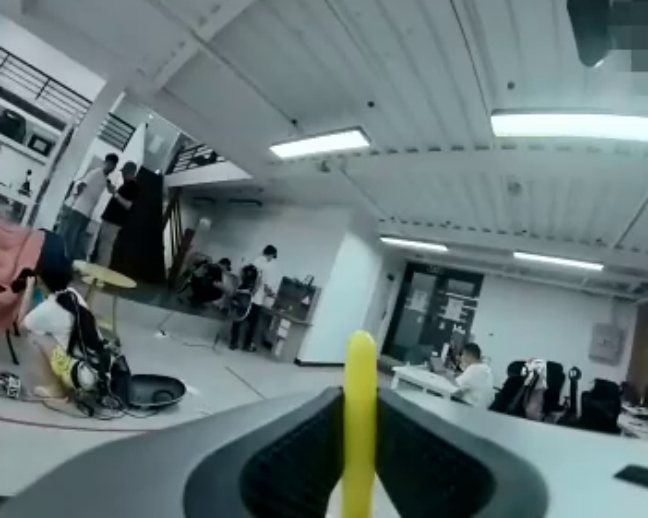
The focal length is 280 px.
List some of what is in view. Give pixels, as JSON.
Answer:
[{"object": "brush", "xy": [360, 423]}]

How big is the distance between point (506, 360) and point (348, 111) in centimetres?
509.1

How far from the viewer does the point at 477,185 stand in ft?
9.122

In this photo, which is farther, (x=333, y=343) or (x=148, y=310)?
(x=333, y=343)

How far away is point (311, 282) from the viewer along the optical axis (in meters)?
4.656

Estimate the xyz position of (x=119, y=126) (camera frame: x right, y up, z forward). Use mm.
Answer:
(-5927, 3720, 6701)

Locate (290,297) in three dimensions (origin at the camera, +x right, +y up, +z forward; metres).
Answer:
(-0.582, -0.673, 4.828)

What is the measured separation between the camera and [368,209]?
452.3cm

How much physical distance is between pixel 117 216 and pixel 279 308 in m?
2.912

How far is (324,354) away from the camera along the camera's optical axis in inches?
189.07

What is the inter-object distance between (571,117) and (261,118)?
2959 millimetres

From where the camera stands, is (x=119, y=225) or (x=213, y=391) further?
(x=119, y=225)

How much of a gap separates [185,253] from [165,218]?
3.494 ft

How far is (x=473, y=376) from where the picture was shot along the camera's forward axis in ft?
7.386

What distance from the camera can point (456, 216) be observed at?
374.9 centimetres

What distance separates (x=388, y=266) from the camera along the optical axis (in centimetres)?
565.7

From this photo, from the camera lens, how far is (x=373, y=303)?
5.529 metres

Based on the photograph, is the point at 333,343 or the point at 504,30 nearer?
the point at 504,30
